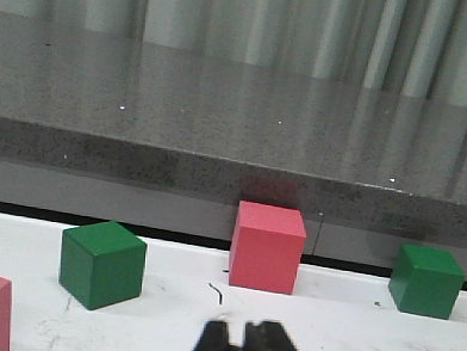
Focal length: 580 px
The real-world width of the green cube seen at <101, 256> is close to 6.4 centimeters.
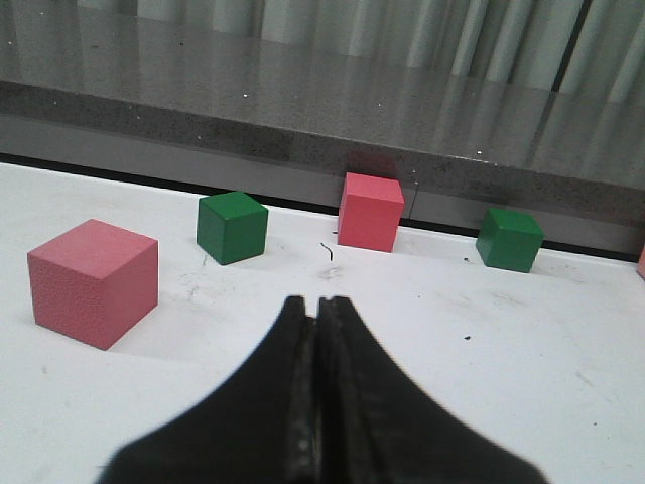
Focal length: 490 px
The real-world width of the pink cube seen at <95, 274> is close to 9.4 centimeters.
